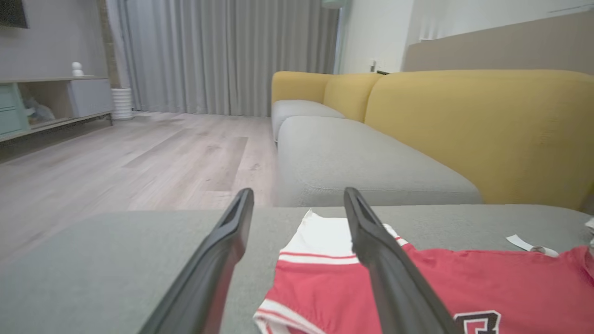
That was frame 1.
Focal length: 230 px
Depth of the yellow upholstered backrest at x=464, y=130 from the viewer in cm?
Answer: The yellow upholstered backrest at x=464, y=130 sits about 77.7 centimetres away.
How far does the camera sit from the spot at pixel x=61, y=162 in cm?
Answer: Roughly 139.1 centimetres.
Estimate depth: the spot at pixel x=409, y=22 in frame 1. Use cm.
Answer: Roughly 157.3 centimetres.
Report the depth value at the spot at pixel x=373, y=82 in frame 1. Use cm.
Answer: 155.5 centimetres from the camera.
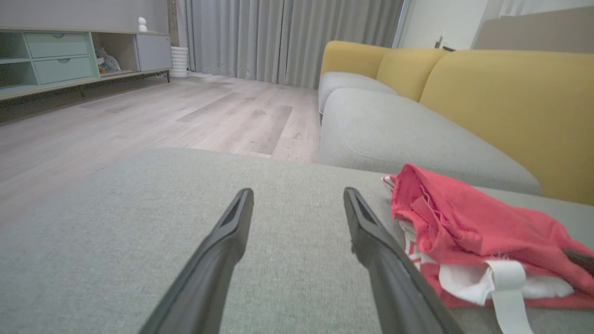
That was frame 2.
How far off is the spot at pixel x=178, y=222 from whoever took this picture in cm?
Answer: I'd say 22.5 centimetres.
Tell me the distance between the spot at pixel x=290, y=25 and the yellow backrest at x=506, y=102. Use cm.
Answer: Close to 304.4 centimetres.
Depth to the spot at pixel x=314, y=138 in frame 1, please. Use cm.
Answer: I'd estimate 93.4 centimetres.
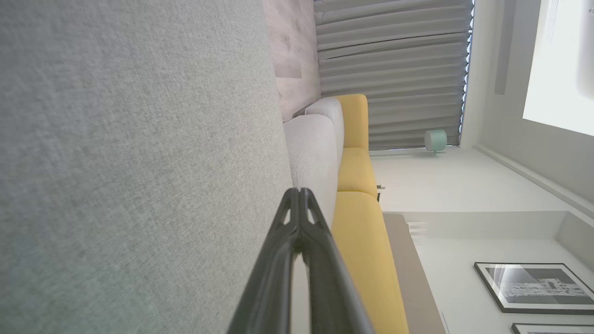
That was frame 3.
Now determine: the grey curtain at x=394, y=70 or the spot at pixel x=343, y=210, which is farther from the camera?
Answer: The more distant is the grey curtain at x=394, y=70.
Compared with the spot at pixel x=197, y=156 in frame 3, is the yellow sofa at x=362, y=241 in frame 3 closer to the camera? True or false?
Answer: False
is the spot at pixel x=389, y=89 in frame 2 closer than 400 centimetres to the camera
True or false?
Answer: True
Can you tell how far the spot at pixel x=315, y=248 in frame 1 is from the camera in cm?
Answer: Roughly 28.6 centimetres.
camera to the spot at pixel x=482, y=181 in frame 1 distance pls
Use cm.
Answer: The spot at pixel x=482, y=181 in frame 1 sits about 70.0 centimetres away.
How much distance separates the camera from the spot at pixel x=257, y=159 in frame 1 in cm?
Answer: It's 169.1 centimetres away.
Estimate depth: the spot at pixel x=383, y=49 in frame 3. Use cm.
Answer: That's 310.8 centimetres.
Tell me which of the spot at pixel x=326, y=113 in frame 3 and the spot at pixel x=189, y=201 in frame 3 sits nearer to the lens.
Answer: The spot at pixel x=189, y=201 in frame 3, it seems.
